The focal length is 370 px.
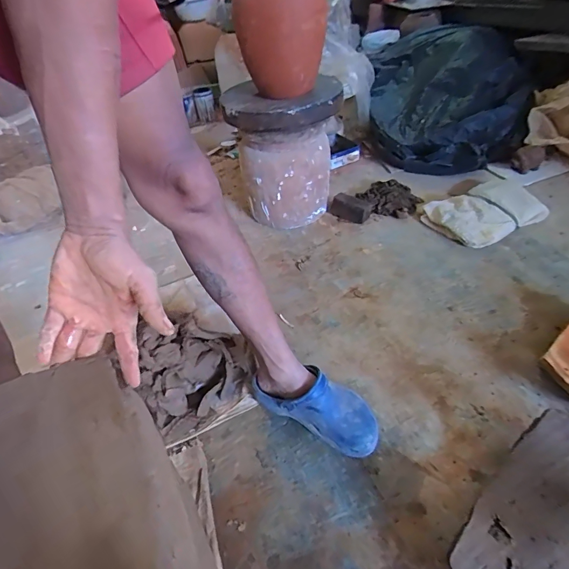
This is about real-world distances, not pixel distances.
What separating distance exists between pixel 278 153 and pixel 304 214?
204mm

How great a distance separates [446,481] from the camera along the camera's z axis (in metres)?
0.632

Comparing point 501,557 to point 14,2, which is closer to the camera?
point 14,2

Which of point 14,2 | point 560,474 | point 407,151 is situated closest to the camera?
point 14,2

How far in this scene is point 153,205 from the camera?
49.7 centimetres

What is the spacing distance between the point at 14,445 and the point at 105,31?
353mm

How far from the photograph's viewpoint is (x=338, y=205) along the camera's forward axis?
118.6cm

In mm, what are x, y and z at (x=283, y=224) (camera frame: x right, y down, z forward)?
(-4, -186, 1166)

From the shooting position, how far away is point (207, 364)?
76.9cm

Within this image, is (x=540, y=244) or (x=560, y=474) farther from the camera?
(x=540, y=244)

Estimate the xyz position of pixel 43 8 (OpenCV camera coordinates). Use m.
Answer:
(-0.186, -0.213, 0.288)

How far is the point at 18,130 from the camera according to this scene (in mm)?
1376

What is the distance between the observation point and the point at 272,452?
69.0 centimetres

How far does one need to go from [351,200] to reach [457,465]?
0.816m

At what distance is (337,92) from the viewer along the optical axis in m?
1.010

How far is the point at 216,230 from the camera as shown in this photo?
55.5cm

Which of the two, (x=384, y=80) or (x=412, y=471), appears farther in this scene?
(x=384, y=80)

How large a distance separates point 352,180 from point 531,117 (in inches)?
27.94

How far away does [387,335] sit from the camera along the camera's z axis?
853 mm

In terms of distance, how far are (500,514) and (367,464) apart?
20.7 centimetres

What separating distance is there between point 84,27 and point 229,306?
40.2 centimetres

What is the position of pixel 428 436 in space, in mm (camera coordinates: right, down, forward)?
(262, 276, 680)

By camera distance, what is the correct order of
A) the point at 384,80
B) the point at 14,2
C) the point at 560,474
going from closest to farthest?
the point at 14,2
the point at 560,474
the point at 384,80
